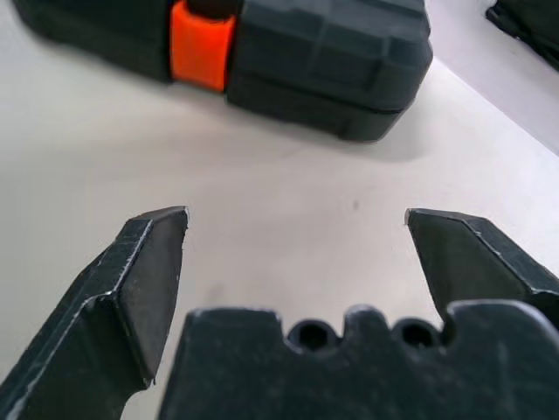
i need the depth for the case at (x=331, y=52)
~6.6 in.
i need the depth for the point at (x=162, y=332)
~3.0 in.
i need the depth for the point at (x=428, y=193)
~7.5 in.
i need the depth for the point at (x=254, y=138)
~7.3 in.
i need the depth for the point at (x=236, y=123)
~7.4 in.
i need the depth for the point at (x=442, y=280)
~3.4 in.
